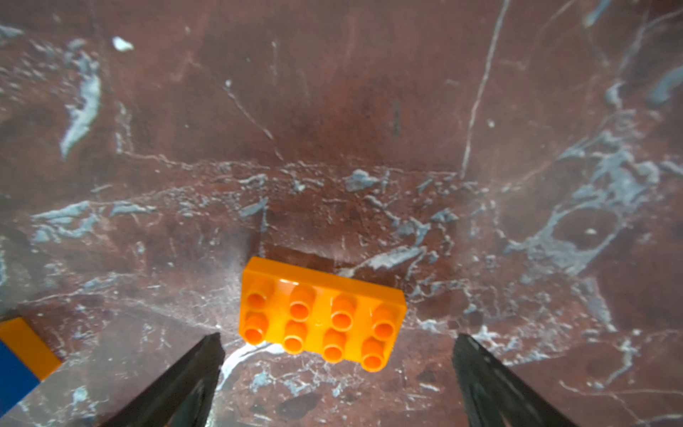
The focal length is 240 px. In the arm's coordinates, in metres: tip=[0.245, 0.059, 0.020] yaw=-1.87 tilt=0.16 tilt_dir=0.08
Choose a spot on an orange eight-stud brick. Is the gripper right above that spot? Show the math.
Orange eight-stud brick: at (321, 310)
Where the gripper would land: (337, 346)
Error right in the image ≈ -0.007 m
Error up in the image ≈ 0.015 m
Image right, in the arm's axes = (cos(yaw), sin(yaw)) = (cos(-1.87), sin(-1.87)) = (-0.295, -0.956)
Image up, in the arm's axes = (-sin(yaw), cos(yaw)) = (0.956, -0.295)
Move = error right · image right + error up · image up = -0.007 · (-0.295, -0.956) + 0.015 · (0.956, -0.295) = (0.016, 0.002) m
Target = tip + move = (0.245, 0.059) + (0.016, 0.002) = (0.261, 0.061) m
Distance to move = √(0.016² + 0.002²) = 0.016 m
Lined up (within 0.02 m)? 0.016 < 0.02, so yes
